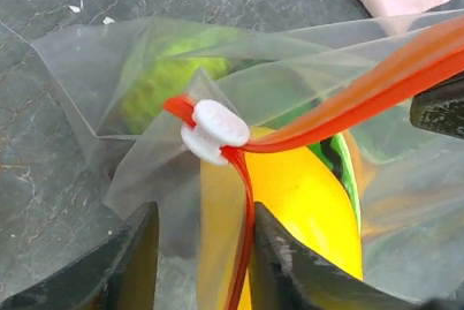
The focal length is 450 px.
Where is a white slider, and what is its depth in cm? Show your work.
Location: (219, 127)
Endpoints: (197, 156), (230, 111)
Size in pixels = √((230 - 197)² + (156 - 111)²) = 56 px
Physical size ≈ 1.4 cm
Distance from the camera = focal length · physical size / size in pixels = 450 · 1.4 / 56 = 11.2 cm
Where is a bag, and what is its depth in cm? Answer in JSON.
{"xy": [419, 211], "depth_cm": 40.2}
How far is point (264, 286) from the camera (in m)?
0.102
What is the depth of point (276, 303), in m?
0.083
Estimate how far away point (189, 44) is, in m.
0.353
